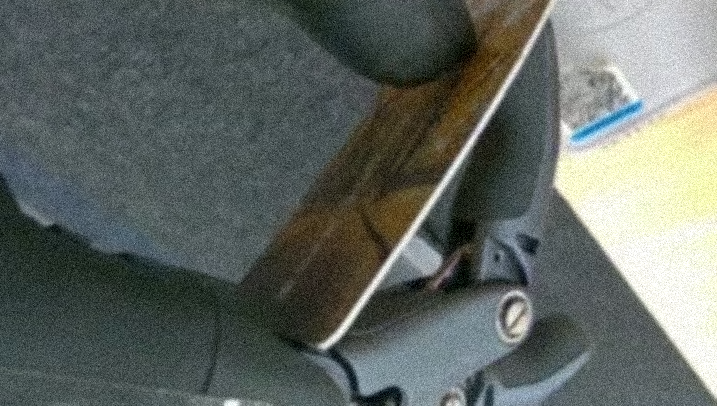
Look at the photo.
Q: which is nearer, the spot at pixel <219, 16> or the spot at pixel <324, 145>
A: the spot at pixel <219, 16>
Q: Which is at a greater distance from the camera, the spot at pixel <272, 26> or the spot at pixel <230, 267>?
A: the spot at pixel <230, 267>
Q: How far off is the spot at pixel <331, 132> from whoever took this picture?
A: ~1.27 m
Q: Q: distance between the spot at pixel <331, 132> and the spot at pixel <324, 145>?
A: ~0.03 m
